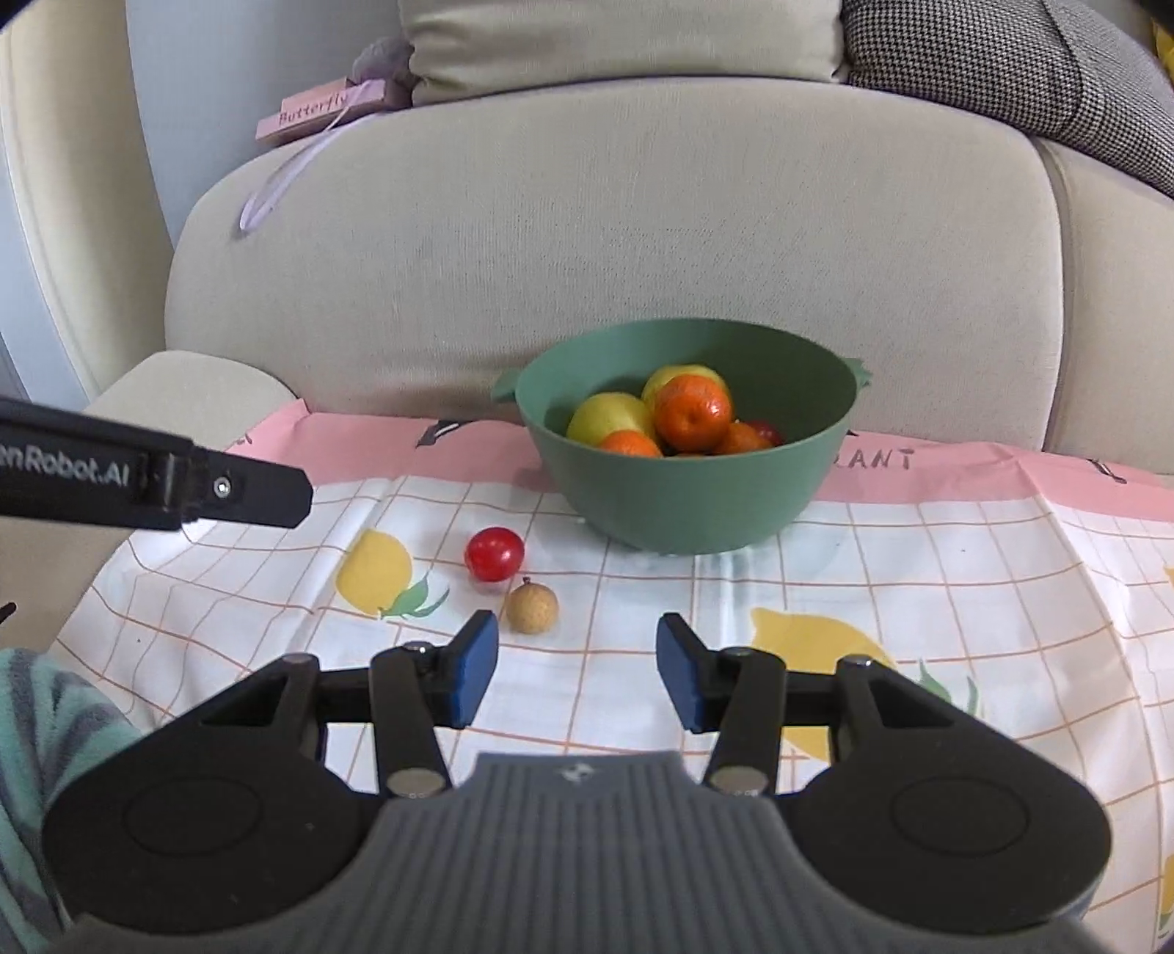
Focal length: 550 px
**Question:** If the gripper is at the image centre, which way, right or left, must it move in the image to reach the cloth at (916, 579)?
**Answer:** right

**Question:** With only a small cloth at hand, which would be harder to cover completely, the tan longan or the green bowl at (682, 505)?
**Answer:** the green bowl

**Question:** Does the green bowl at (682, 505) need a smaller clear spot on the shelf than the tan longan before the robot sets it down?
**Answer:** no

